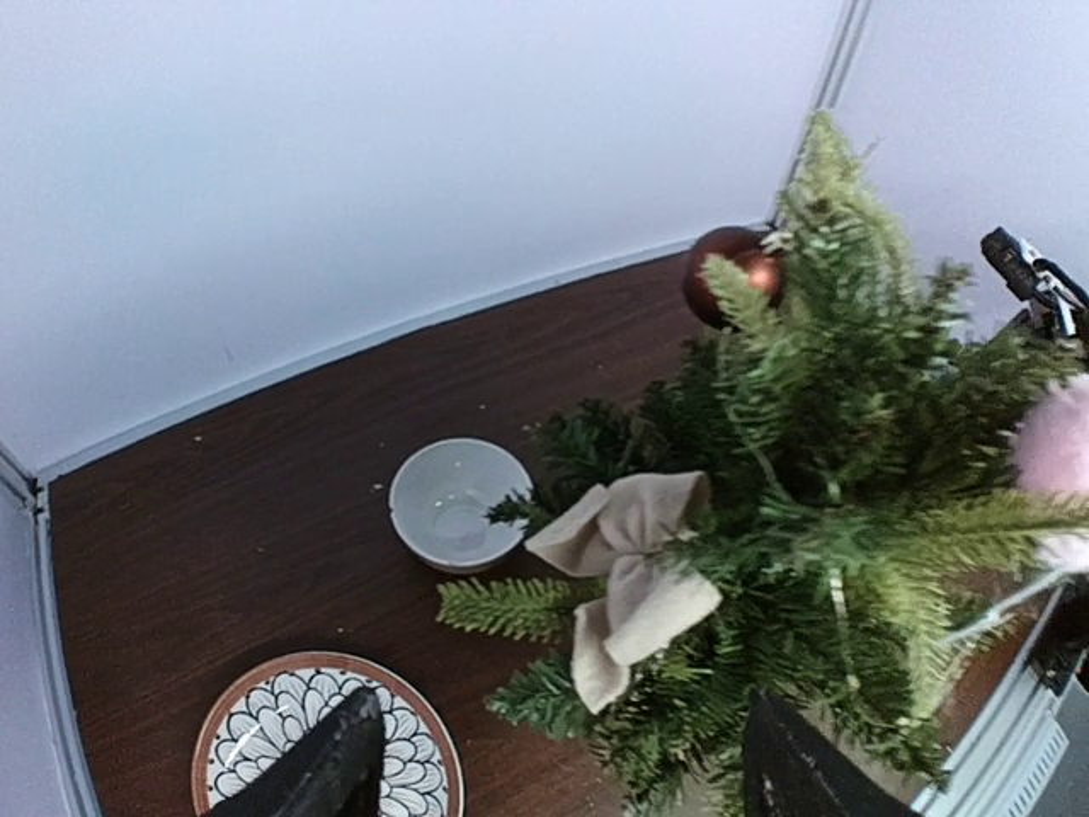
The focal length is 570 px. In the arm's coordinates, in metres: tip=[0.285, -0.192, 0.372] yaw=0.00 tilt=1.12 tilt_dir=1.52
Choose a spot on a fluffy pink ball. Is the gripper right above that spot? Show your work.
Fluffy pink ball: at (1052, 438)
Going straight down, the gripper lands at: (514, 798)
Gap right in the image ≈ 0.131 m
Gap up in the image ≈ 0.054 m
Image right, in the arm's axes = (cos(yaw), sin(yaw)) = (cos(0.00), sin(0.00)) = (1.000, 0.000)
Image up, in the arm's axes = (-sin(yaw), cos(yaw)) = (0.000, 1.000)
Move = gap right × image right + gap up × image up = 0.131 × (1.000, 0.000) + 0.054 × (0.000, 1.000) = (0.131, 0.054) m
Goal = tip + move = (0.285, -0.192) + (0.131, 0.054) = (0.416, -0.138) m
Distance to move = √(0.131² + 0.054²) = 0.142 m
Lined up (within 0.02 m)? 0.142 ≥ 0.02, so no
